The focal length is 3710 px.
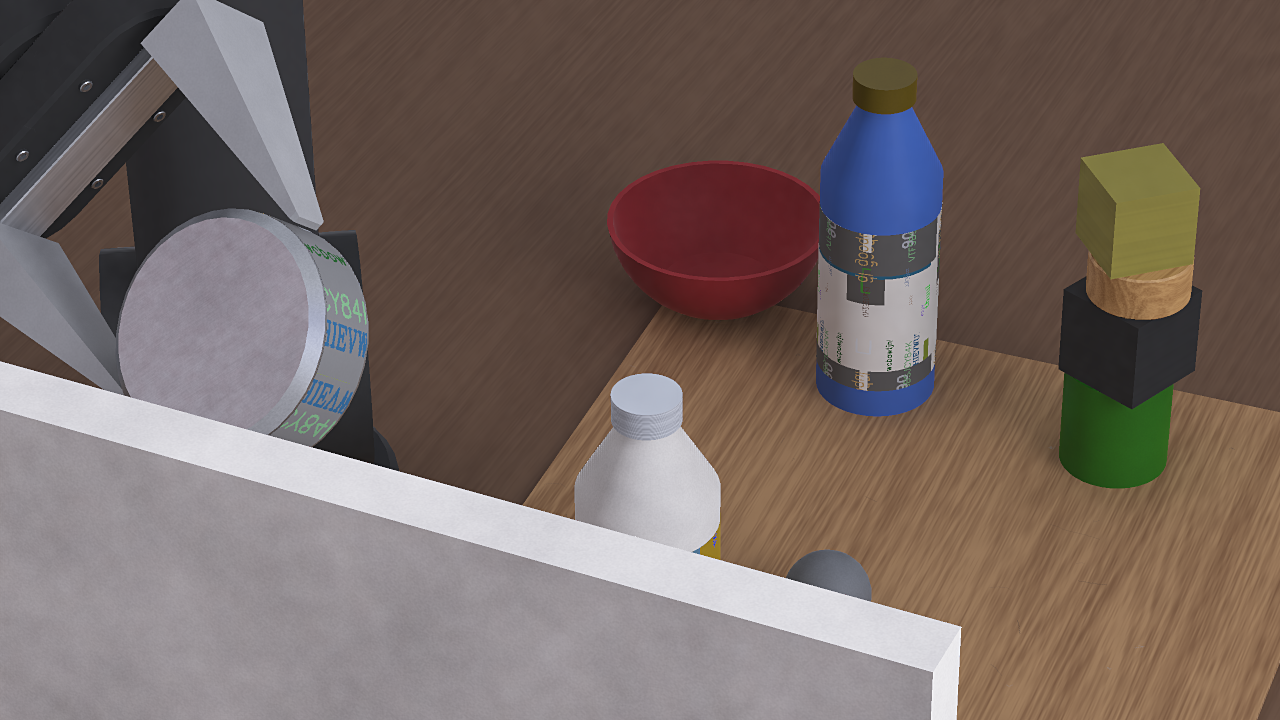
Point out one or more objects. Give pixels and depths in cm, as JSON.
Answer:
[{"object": "cube", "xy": [1126, 347], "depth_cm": 169.8}, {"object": "bowl", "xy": [716, 236], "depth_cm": 191.7}]

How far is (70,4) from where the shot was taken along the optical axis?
128.4 centimetres

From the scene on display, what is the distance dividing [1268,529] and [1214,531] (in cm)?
2.5

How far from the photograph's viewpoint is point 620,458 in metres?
1.55

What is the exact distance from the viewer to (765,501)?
1.75 meters

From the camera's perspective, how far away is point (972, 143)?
201.5 cm

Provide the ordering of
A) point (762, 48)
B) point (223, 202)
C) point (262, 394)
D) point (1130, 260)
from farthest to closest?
point (762, 48) → point (1130, 260) → point (223, 202) → point (262, 394)

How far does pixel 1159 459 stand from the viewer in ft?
5.76

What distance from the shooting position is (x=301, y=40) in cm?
156.0

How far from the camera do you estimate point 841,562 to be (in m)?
1.65

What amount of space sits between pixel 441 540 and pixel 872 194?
77.4cm

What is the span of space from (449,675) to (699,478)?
1.811ft

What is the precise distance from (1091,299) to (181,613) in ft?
2.45

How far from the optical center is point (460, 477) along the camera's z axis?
1769mm

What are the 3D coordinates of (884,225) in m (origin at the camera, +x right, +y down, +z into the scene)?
(0.115, -0.063, 1.740)

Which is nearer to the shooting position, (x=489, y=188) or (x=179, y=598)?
(x=179, y=598)

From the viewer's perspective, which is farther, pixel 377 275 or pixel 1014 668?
pixel 377 275

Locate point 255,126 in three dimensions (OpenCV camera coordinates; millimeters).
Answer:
(-130, -79, 1256)
